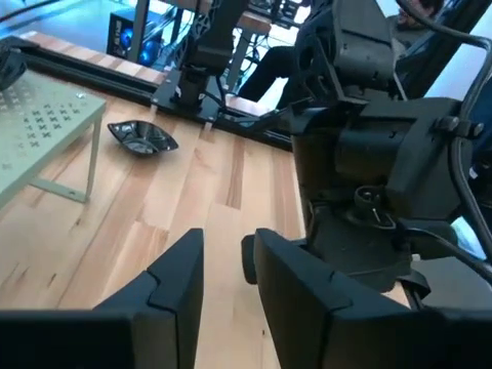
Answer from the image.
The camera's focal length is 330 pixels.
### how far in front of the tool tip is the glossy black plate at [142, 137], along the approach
About 411 millimetres

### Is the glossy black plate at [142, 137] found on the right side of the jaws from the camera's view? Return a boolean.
False

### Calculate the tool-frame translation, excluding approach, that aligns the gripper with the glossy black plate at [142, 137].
101 millimetres to the left, 47 millimetres down

